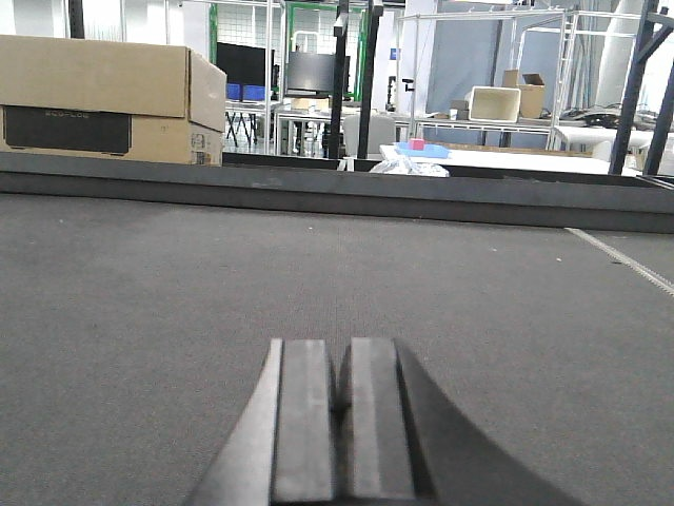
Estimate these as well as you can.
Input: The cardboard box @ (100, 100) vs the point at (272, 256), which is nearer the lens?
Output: The point at (272, 256)
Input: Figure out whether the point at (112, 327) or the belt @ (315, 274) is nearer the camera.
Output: The point at (112, 327)
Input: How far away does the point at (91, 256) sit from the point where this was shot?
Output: 690 mm
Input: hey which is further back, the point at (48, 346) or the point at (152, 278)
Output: The point at (152, 278)
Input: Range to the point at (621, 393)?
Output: 447 mm
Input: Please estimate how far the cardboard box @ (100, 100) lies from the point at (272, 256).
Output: 497 mm
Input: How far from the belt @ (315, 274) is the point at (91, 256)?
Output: 294 mm
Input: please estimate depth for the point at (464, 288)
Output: 661 mm
